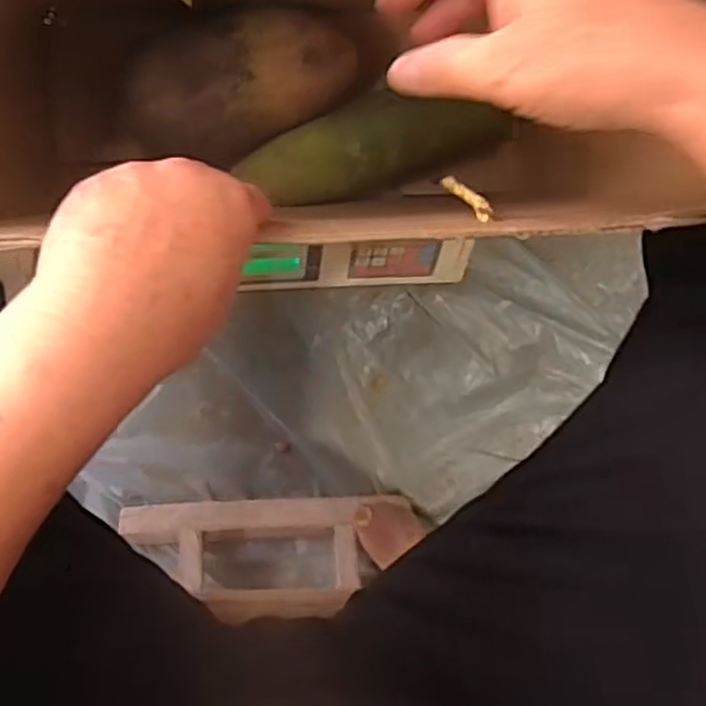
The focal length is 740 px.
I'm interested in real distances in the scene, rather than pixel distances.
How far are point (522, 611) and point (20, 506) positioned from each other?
0.296m

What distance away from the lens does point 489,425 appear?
0.731 metres

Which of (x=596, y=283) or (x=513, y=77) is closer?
(x=513, y=77)

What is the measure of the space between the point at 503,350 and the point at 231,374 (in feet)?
0.846

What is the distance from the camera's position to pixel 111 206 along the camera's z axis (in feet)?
0.858

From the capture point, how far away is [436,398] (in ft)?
2.358

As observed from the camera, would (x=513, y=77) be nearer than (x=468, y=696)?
Yes

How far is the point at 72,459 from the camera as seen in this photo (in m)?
0.233

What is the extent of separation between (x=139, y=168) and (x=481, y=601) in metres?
0.308

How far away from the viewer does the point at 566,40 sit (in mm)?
240

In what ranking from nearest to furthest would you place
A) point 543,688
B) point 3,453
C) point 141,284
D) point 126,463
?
point 3,453, point 141,284, point 543,688, point 126,463

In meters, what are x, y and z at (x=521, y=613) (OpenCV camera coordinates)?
(0.091, 0.140, 0.429)

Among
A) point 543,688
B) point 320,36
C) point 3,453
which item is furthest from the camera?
point 320,36

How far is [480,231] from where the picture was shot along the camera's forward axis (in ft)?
1.035

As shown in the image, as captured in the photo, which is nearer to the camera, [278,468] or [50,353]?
[50,353]

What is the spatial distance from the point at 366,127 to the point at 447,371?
11.59 inches

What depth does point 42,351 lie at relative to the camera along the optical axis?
22.5 centimetres

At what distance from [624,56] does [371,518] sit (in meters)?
0.479

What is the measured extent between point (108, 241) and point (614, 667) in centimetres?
34.0

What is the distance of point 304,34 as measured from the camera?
45.8cm

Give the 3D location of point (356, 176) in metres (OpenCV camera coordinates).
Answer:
(0.002, -0.121, 0.494)

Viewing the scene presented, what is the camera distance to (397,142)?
1.607 ft

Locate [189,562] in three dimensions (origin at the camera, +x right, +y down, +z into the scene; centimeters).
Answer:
(-14.6, 18.2, 67.3)
